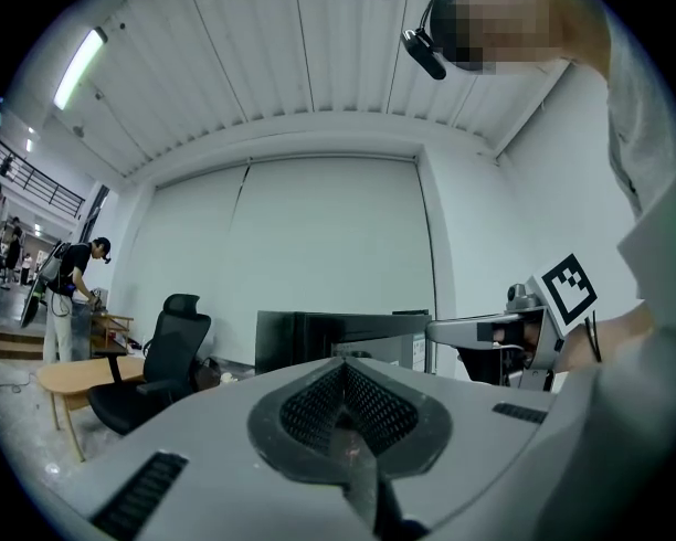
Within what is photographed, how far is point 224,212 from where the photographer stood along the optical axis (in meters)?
1.396

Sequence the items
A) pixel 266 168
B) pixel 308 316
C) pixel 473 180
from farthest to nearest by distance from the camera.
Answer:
1. pixel 266 168
2. pixel 473 180
3. pixel 308 316

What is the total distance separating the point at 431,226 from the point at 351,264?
768 mm

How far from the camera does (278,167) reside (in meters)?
1.503

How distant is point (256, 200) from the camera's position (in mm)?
1408

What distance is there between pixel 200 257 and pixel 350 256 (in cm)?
136.7

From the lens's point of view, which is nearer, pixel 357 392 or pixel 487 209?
pixel 357 392

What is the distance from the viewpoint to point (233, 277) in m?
1.237

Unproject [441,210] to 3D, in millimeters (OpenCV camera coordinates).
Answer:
(805, -475, 1140)

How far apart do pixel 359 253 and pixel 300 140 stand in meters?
1.267

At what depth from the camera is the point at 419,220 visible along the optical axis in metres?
1.317

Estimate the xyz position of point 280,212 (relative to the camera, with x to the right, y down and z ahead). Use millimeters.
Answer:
(-502, -503, 1362)

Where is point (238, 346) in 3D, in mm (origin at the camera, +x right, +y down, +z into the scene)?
(-769, 579, 1105)

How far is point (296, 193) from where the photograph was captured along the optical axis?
4.613 feet

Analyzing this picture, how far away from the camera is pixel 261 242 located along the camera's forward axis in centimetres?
130.0

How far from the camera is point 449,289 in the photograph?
40.50 inches

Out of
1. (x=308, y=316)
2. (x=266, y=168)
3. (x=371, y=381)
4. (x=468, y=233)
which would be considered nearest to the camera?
(x=371, y=381)

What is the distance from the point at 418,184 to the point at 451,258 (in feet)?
2.754

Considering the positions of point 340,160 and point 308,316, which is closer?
point 308,316

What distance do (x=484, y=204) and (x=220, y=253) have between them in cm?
237.6

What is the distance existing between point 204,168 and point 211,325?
1.847m

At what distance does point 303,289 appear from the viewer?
119.9cm
